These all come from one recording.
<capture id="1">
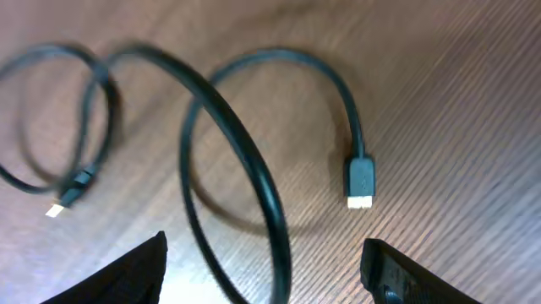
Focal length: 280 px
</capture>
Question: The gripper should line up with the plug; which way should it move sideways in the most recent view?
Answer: right

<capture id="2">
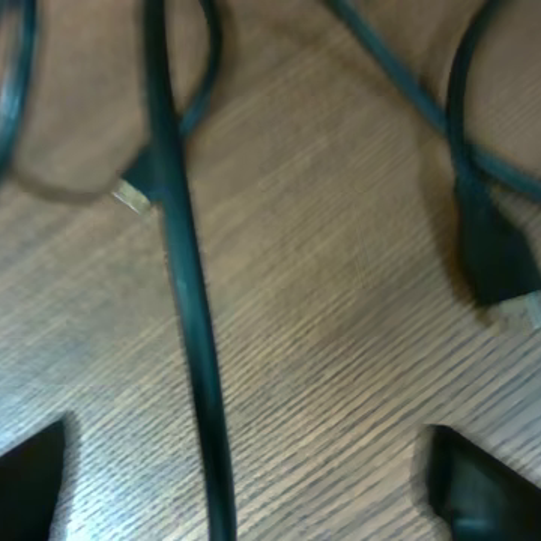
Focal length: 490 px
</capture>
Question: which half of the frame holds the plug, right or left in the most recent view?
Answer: right

